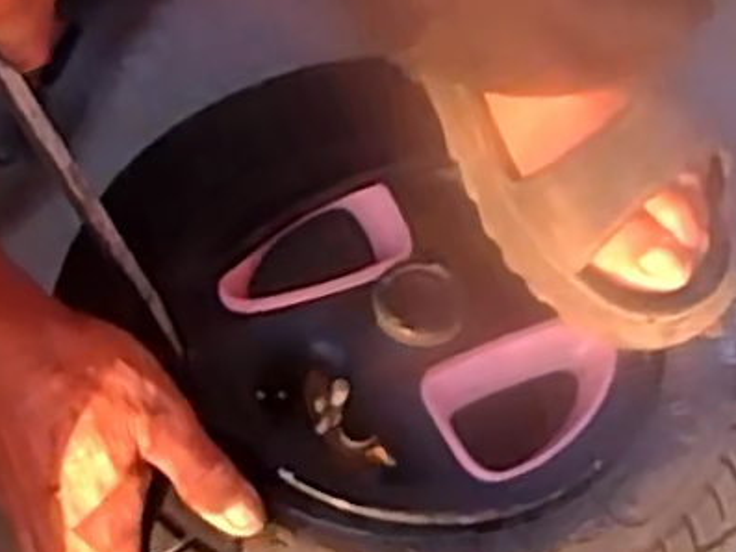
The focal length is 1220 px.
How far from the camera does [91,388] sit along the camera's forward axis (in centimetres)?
45.6

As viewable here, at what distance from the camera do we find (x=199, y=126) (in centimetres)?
62.6

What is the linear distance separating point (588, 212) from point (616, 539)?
0.489ft

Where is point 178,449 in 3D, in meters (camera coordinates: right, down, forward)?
(-0.075, 0.069, 0.472)

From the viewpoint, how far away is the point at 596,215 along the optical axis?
1.842ft

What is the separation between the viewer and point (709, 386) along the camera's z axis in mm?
568

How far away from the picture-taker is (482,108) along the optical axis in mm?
586

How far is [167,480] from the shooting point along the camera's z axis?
494 mm

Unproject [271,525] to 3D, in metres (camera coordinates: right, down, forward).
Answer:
(-0.040, 0.105, 0.499)

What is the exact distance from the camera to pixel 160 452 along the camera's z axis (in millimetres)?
470

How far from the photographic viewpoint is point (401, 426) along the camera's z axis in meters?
0.594

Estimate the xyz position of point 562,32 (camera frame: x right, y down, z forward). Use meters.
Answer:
(0.081, -0.100, 0.533)

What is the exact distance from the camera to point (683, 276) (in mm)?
560
